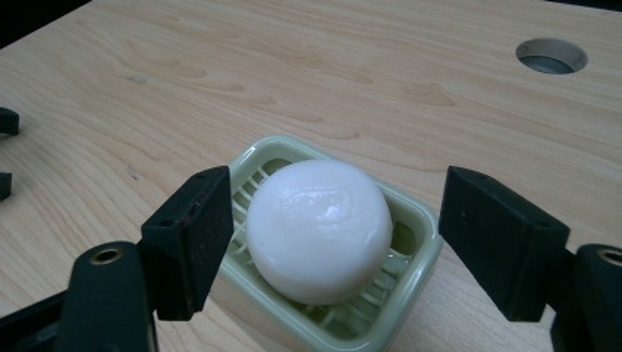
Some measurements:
Tell me how wide the round white soap bar is. In inches, please.
approximately 2.4 inches
